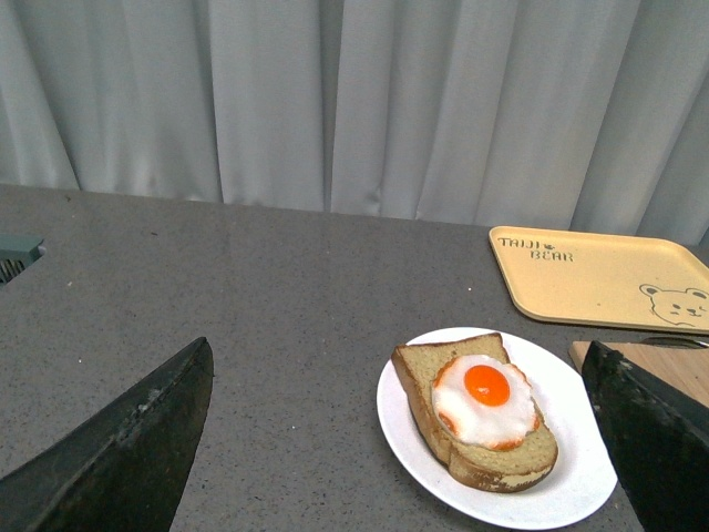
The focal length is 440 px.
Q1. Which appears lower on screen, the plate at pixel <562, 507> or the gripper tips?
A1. the plate at pixel <562, 507>

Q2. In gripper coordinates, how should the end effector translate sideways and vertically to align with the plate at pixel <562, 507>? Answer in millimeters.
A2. 138 millimetres right, 233 millimetres down

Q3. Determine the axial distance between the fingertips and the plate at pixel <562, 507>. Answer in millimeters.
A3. 107 millimetres

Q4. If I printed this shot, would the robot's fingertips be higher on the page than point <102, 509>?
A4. yes

